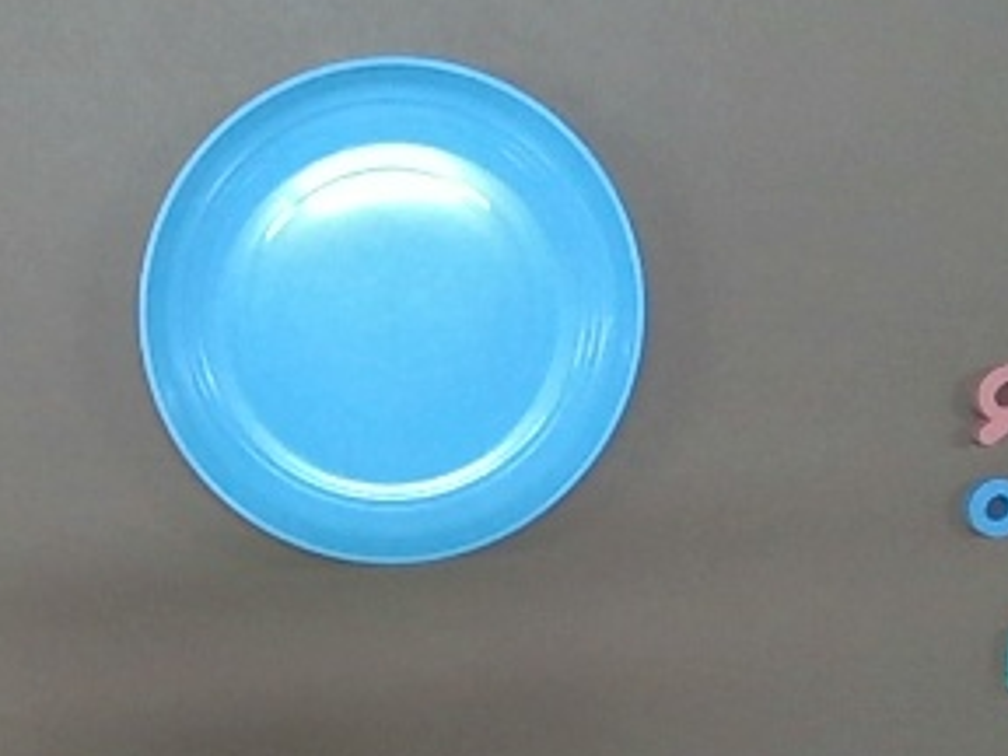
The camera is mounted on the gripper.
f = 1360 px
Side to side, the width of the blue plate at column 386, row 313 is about 19.7 centimetres.
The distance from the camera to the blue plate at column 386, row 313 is 55.1 centimetres.
